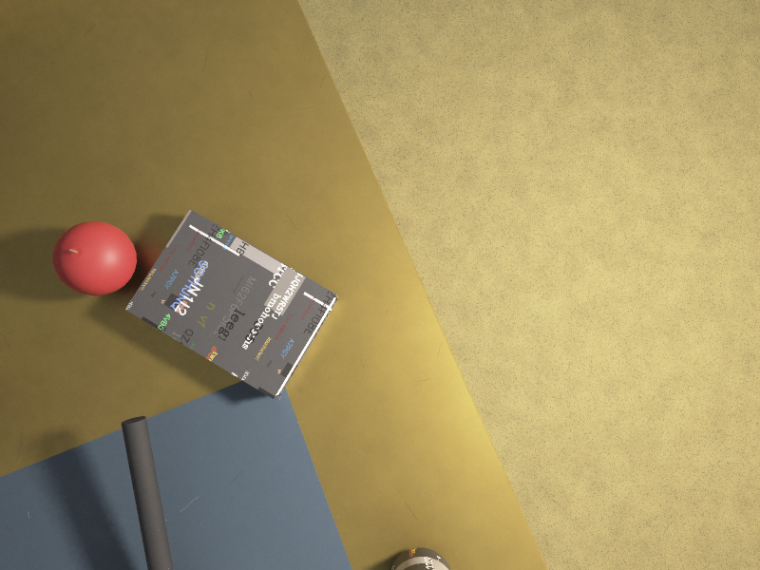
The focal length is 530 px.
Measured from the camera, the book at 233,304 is 552 millimetres away.
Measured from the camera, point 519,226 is 1424 millimetres away.
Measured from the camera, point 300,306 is 552 millimetres away.
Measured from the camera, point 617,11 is 1507 millimetres away.
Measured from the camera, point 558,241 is 1419 millimetres away.
